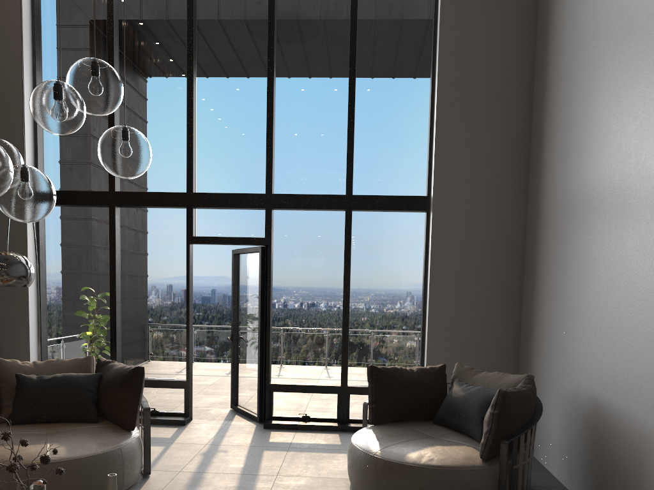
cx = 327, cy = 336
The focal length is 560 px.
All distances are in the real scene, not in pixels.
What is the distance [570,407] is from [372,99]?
3715mm

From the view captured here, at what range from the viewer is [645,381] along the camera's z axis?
3264mm

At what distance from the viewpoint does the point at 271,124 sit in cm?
589

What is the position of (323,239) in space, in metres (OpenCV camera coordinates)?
(-0.04, -1.05, 6.07)

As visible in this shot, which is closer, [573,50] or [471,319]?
[573,50]

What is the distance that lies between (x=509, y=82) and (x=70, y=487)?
5320 mm

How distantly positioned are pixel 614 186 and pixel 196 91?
14.3 ft

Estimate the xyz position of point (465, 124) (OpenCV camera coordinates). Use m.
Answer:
(1.40, -2.13, 5.63)

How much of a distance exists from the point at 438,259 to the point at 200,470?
123 inches

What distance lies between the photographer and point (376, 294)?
6092 millimetres

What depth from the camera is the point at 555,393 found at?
471 cm

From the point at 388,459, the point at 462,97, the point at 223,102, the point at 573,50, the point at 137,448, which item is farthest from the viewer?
the point at 223,102

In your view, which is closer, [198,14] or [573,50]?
[573,50]

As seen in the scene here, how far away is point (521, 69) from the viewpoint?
5.56 m

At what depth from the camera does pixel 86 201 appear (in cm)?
608

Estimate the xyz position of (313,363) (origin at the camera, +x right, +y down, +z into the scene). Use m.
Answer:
(-0.15, 0.30, 6.19)

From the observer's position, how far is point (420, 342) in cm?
610

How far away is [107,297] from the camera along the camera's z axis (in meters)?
6.26

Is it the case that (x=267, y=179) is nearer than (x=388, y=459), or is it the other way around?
(x=388, y=459)

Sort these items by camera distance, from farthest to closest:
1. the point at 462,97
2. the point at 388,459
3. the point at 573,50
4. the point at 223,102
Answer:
the point at 223,102 → the point at 462,97 → the point at 573,50 → the point at 388,459

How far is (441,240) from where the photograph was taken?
574 cm

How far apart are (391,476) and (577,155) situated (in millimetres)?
2884

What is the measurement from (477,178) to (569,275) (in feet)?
5.50
